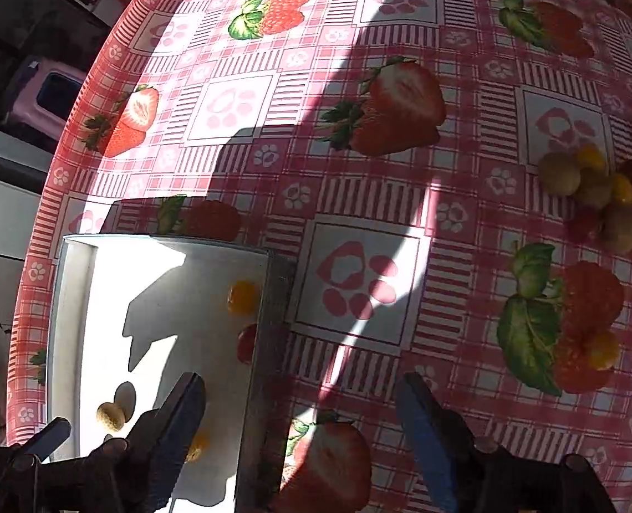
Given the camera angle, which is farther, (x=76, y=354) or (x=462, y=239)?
(x=76, y=354)

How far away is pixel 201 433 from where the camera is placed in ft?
0.638

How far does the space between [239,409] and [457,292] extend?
14.9 cm

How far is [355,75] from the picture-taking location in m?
0.224

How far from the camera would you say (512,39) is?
0.632 feet

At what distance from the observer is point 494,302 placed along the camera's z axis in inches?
6.60

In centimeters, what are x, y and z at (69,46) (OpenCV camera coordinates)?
(-127.5, -117.8, 120.7)

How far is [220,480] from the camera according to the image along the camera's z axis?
18.8 cm

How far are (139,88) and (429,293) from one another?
33.6cm

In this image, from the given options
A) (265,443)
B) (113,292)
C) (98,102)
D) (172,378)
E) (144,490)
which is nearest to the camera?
(144,490)

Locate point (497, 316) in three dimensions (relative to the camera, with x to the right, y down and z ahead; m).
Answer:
(0.099, 0.030, 0.166)

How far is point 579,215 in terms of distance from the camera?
0.515ft

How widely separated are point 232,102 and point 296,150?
82 millimetres

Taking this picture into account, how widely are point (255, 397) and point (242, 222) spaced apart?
114 mm

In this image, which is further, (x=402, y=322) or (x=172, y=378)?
(x=172, y=378)

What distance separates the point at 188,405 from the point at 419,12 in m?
0.306

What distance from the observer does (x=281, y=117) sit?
0.234 metres

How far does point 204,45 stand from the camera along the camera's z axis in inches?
11.30

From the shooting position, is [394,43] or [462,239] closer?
[462,239]

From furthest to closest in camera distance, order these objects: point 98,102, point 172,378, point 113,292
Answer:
point 98,102 > point 113,292 > point 172,378

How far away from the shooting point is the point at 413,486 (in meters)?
0.157

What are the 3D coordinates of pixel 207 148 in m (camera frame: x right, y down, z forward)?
(-0.084, -0.087, 0.250)

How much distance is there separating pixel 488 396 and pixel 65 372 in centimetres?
33.7
